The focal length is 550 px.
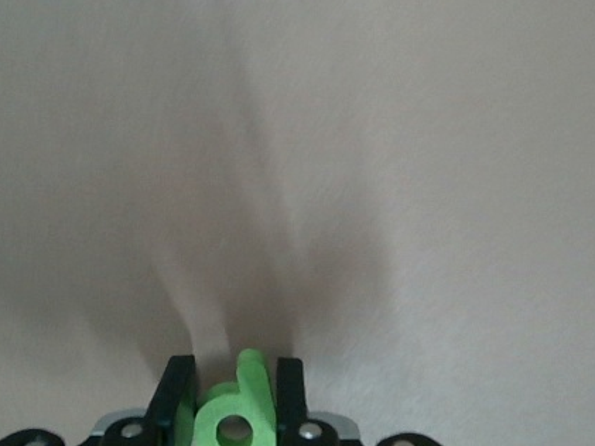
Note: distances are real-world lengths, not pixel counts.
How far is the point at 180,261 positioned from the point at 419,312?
0.230 feet

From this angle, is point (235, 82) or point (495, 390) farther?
point (495, 390)

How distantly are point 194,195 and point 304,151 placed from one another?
3.3 cm

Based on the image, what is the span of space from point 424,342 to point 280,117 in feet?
0.253

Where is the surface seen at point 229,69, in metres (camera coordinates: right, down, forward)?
(-0.018, -0.041, 0.146)

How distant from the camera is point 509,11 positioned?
0.150 m

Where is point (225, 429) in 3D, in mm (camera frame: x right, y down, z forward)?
(-21, 59, 158)

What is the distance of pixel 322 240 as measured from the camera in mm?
156

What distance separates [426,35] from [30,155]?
0.113 metres

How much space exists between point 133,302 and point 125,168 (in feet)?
0.125

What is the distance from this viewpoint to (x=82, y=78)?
143 mm

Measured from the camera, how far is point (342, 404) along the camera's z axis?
0.164 metres

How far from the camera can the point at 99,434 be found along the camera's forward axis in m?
0.124

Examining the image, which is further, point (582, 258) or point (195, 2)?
point (582, 258)

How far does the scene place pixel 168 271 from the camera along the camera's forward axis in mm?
153

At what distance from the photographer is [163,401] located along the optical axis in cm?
13.4

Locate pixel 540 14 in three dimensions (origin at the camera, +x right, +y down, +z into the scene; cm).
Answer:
(6.6, -5.7, 15.0)

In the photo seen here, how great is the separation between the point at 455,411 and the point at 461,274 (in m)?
0.042

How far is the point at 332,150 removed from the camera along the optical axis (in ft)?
0.498

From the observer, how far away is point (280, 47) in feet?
0.479
